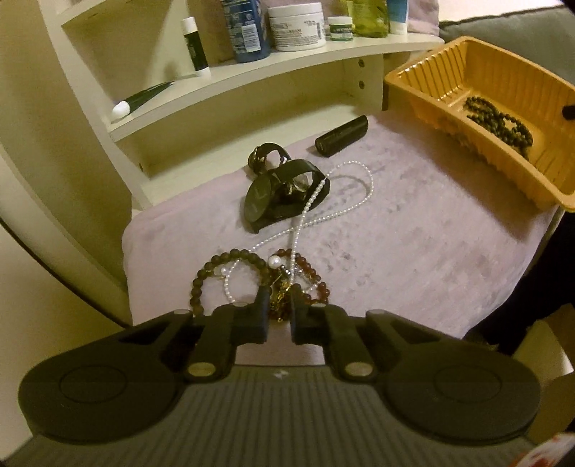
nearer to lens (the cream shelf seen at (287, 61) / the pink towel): The pink towel
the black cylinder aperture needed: 2 centimeters
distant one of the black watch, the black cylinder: The black cylinder
